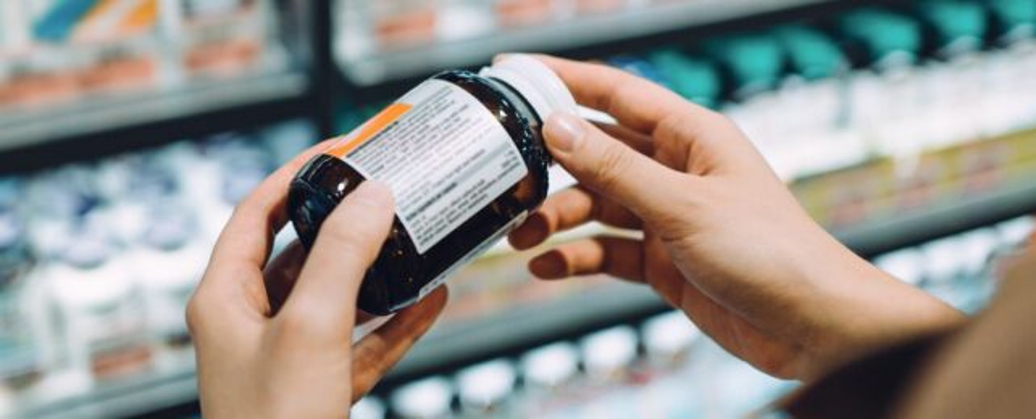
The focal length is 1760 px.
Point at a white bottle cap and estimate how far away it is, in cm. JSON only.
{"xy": [533, 84], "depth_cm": 69.4}
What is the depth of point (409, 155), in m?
0.650
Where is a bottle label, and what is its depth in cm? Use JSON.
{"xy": [434, 158], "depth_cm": 65.0}
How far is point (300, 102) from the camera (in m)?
0.943
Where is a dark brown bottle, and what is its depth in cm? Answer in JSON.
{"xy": [439, 174], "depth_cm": 64.8}
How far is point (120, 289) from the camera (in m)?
0.968
